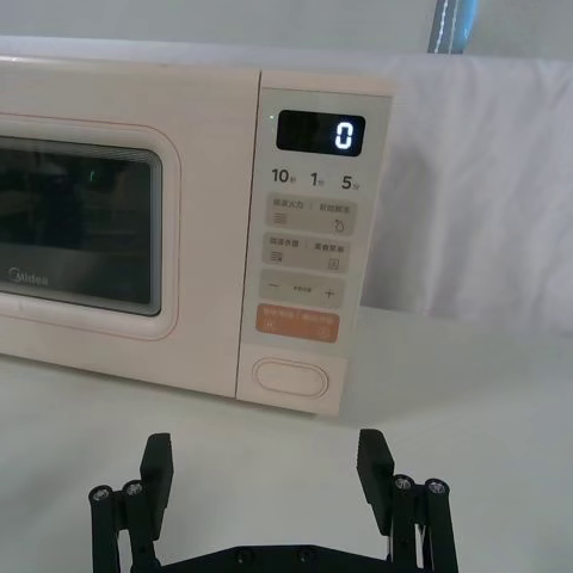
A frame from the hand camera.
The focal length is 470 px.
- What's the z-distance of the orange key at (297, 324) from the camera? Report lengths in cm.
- 33.6 centimeters
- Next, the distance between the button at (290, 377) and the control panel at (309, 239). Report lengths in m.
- 0.108 meters
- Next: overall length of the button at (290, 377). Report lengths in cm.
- 5.5 centimeters
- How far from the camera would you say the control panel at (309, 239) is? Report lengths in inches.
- 12.3 inches
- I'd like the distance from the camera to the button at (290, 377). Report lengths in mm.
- 354 millimeters
